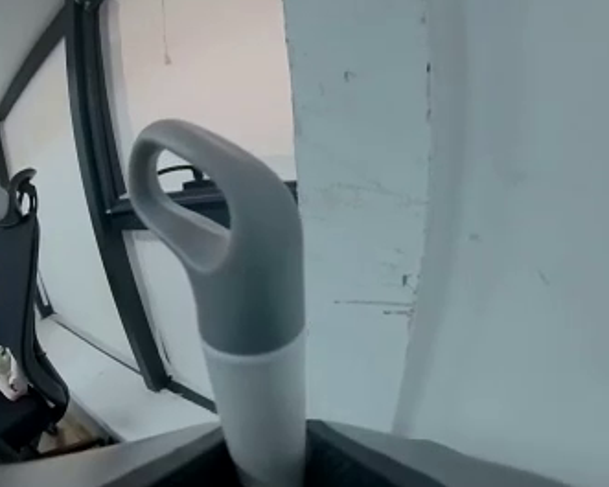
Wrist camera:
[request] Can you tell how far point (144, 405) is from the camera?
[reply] approx. 97.6 cm
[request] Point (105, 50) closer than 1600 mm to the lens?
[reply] yep
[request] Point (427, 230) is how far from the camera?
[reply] approx. 20.8 cm
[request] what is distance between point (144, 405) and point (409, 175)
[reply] approx. 133.6 cm
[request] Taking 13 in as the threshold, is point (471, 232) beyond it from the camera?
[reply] nope
